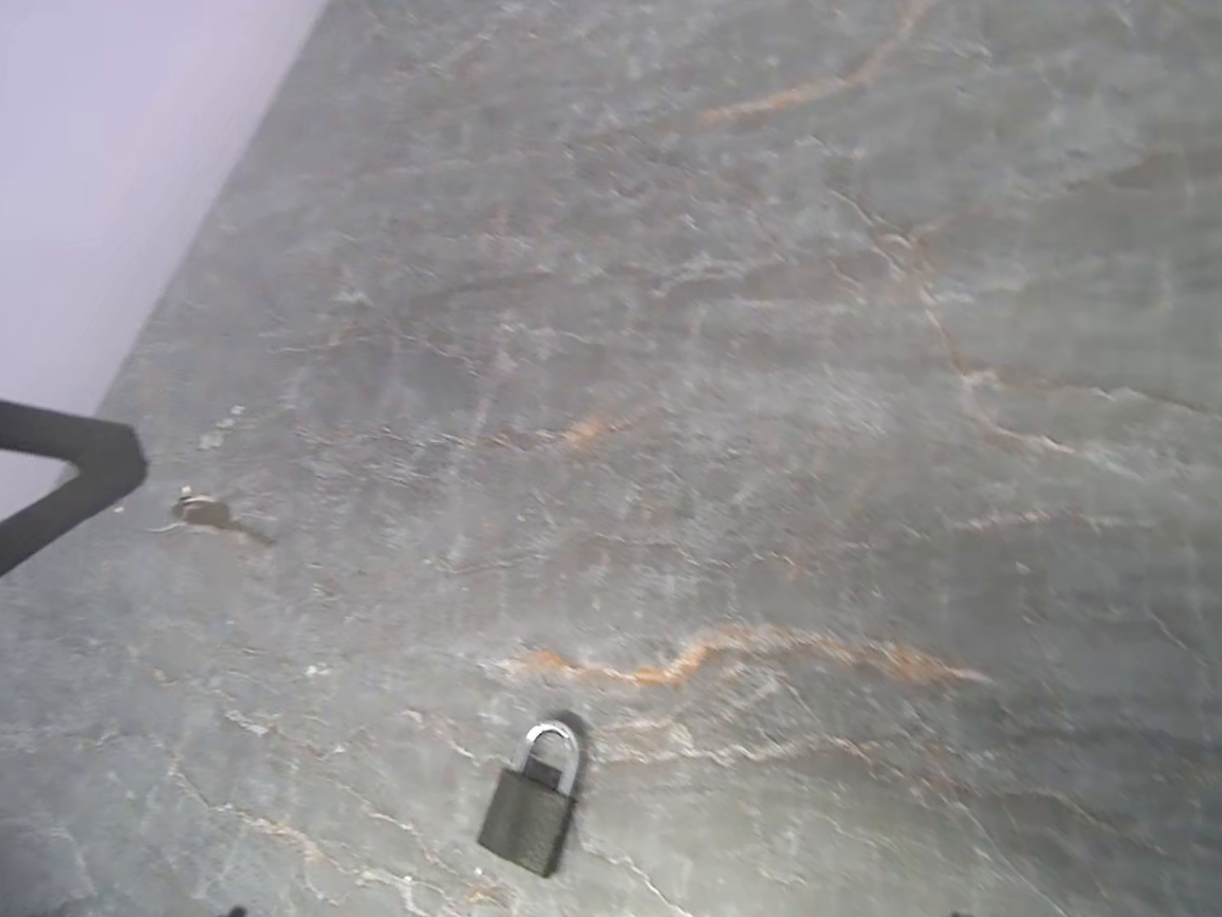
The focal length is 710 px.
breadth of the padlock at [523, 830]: 1.2 in.
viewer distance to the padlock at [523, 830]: 10.4 in.
